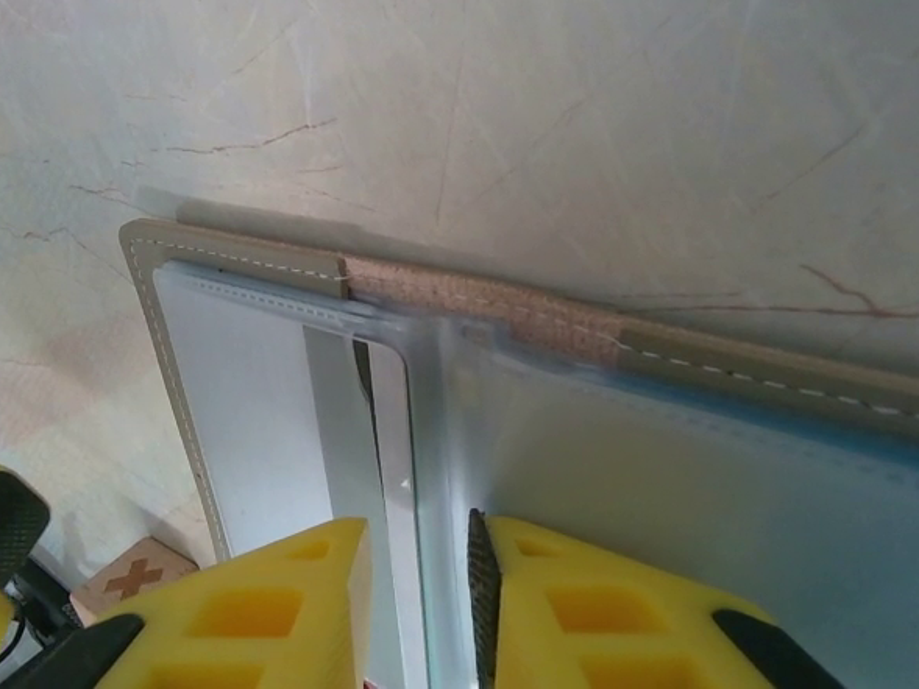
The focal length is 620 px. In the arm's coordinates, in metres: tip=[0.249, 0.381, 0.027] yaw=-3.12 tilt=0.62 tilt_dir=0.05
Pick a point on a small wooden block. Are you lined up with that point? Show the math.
Small wooden block: pixel (131, 577)
Going straight down, the gripper lands at: (444, 522)
Gap right in the image ~ -0.119 m
Gap up in the image ~ -0.091 m
Image right, in the arm's axes = (cos(yaw), sin(yaw)) = (cos(-3.12), sin(-3.12)) = (-1.000, -0.022)
Image up, in the arm's axes = (-sin(yaw), cos(yaw)) = (0.022, -1.000)
Move = gap right * image right + gap up * image up = -0.119 * (-1.000, -0.022) + (-0.091) * (0.022, -1.000) = (0.117, 0.094) m
Goal = tip + move = (0.249, 0.381) + (0.117, 0.094) = (0.366, 0.475) m
Length of the move = sqrt(0.117**2 + 0.094**2) = 0.150 m
Lined up (within 0.02 m)? 0.150 >= 0.02, so no
